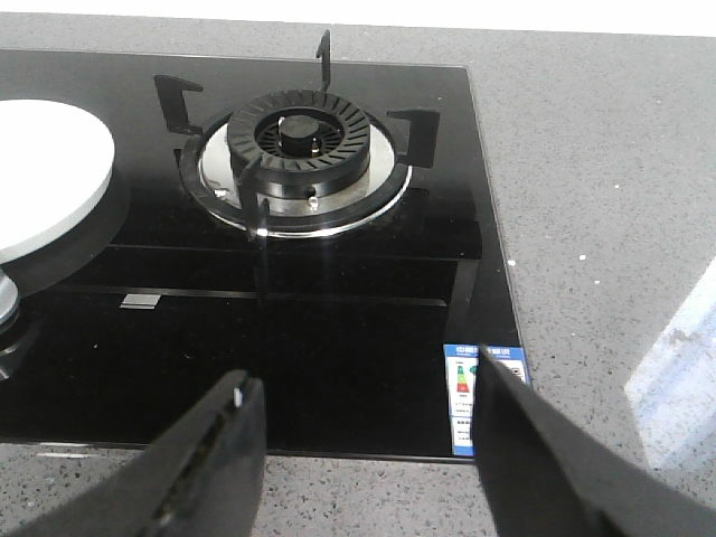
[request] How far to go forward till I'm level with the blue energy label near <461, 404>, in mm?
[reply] 151 millimeters.
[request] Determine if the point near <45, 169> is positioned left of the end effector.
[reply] Yes.
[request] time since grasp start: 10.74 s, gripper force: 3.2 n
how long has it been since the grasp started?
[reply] it's been 10.74 s since the grasp started.
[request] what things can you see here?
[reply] a black gas stove, a burner, a white round object, a blue and white label, a speckled grey counter and two dark gripper fingers
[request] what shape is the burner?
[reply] round, like a ring
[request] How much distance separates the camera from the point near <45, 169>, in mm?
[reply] 424 millimeters.
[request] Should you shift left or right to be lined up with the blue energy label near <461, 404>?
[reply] Right.
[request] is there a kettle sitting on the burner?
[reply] no, nothing's on it
